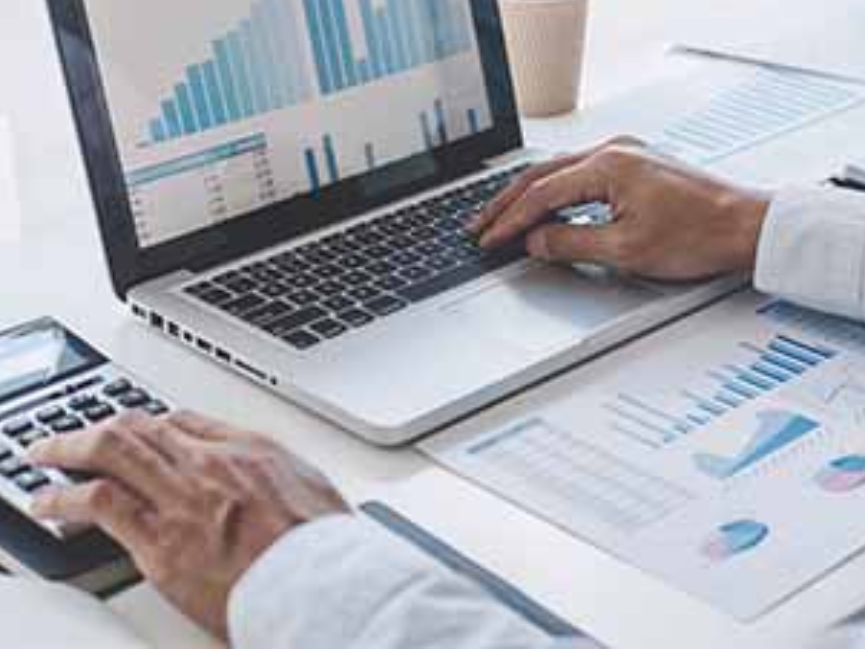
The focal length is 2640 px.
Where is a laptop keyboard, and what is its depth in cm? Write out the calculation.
Pixel: (363, 268)
Opposite edges: (219, 308), (524, 167)
Size in the image = √((524 - 219)² + (308 - 167)²) = 336 px
Physical size ≈ 18.2 cm
Depth = focal length × physical size / size in the image = 2640 × 18.2 / 336 = 143.0 cm
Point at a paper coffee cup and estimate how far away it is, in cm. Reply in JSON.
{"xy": [544, 27], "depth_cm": 169.5}
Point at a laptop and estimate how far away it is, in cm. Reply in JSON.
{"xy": [320, 130], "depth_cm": 149.6}
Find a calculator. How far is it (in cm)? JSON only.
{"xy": [10, 406], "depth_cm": 129.2}
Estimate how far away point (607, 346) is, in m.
1.38
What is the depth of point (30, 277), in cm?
149.8
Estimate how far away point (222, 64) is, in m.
1.45
